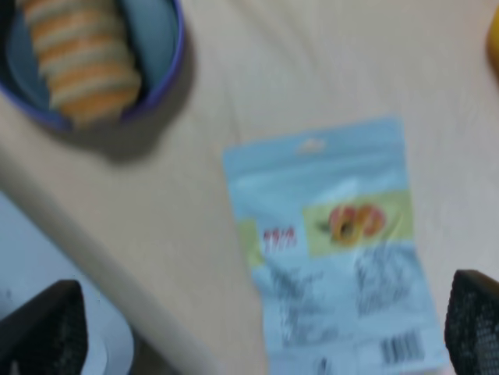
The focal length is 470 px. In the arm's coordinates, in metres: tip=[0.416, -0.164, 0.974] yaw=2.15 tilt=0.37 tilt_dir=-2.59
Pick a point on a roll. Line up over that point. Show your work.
Roll: at (79, 55)
Where the gripper would land: (249, 223)
Gap right in the picture ≈ -0.106 m
Gap up in the picture ≈ 0.111 m
Picture right, in the arm's axes = (cos(yaw), sin(yaw)) = (cos(2.15), sin(2.15)) = (-0.547, 0.837)
Picture up, in the arm's axes = (-sin(yaw), cos(yaw)) = (-0.837, -0.547)
Move = gap right × picture right + gap up × picture up = -0.106 × (-0.547, 0.837) + 0.111 × (-0.837, -0.547) = (-0.035, -0.149) m
Target = tip + move = (0.416, -0.164) + (-0.035, -0.149) = (0.381, -0.313) m
Distance to move = √((-0.035)² + (-0.149)²) = 0.153 m
Lined up already (within 0.02 m)? 0.153 ≥ 0.02, so no
